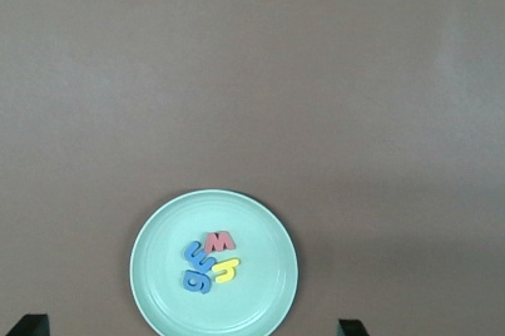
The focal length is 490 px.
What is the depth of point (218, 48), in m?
0.588
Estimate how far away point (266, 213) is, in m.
0.576
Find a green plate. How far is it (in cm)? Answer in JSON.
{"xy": [222, 320], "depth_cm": 59.8}
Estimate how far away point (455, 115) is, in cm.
58.7
